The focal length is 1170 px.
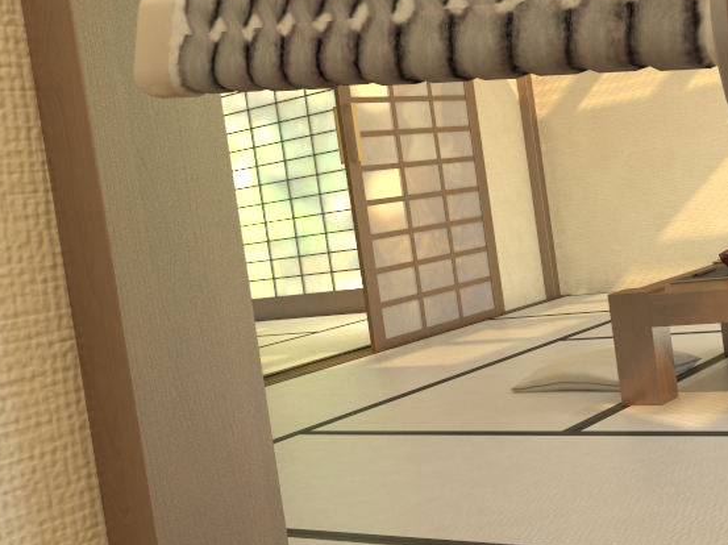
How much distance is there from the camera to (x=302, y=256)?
906 centimetres

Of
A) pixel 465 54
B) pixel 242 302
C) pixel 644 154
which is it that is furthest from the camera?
pixel 644 154

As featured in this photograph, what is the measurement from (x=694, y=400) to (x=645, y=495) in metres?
1.06

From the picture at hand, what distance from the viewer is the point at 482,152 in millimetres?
7053

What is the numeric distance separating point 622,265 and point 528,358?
2.71 m

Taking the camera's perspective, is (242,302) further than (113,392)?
Yes

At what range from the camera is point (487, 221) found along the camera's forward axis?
23.1 feet

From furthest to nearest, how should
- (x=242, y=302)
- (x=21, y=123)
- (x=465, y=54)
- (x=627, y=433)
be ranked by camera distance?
(x=627, y=433)
(x=242, y=302)
(x=21, y=123)
(x=465, y=54)

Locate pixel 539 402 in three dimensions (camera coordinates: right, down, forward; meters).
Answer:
(0.58, 0.43, 3.92)

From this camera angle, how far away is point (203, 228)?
124 cm

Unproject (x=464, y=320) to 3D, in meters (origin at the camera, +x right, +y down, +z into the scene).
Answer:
(0.57, 0.28, 6.74)

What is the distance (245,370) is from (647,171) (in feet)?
20.9

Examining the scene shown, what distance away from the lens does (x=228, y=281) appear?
1259mm

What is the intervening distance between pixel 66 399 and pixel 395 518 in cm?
162

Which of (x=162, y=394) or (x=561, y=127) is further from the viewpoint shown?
(x=561, y=127)

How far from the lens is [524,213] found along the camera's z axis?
24.9 ft

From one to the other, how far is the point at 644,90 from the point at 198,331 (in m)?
6.45

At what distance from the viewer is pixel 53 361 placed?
1.16 metres

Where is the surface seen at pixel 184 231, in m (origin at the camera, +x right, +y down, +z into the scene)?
(-0.19, -0.04, 1.21)

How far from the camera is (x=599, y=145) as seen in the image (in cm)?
749

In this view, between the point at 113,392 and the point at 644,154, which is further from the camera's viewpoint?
the point at 644,154

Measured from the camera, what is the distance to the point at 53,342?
1161 mm

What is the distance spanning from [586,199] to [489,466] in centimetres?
475
